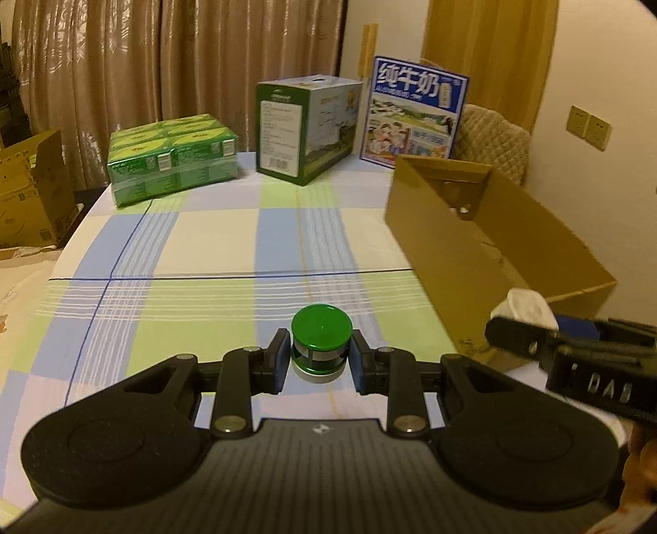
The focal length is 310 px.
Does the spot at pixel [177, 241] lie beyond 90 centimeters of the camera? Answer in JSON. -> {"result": false}
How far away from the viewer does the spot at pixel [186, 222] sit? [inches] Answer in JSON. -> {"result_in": 19.2}
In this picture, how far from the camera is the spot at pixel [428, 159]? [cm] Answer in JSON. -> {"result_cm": 47.7}
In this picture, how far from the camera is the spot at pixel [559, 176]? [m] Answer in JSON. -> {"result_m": 0.758}
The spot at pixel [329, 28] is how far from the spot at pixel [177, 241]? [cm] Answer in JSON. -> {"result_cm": 135.2}
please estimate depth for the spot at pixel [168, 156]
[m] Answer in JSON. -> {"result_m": 0.502}
